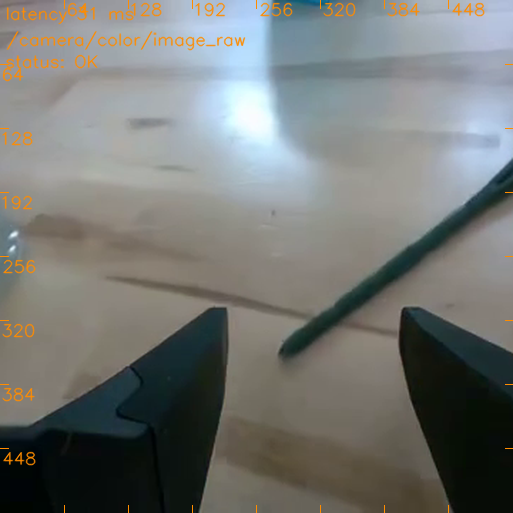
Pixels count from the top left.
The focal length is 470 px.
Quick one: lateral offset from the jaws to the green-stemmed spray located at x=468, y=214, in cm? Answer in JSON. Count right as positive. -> {"right_cm": 4.9}
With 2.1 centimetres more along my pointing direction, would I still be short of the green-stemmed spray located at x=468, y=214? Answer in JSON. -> {"result": true}
